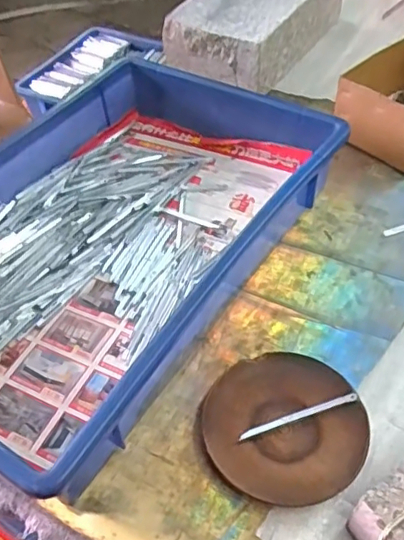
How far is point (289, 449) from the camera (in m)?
0.401
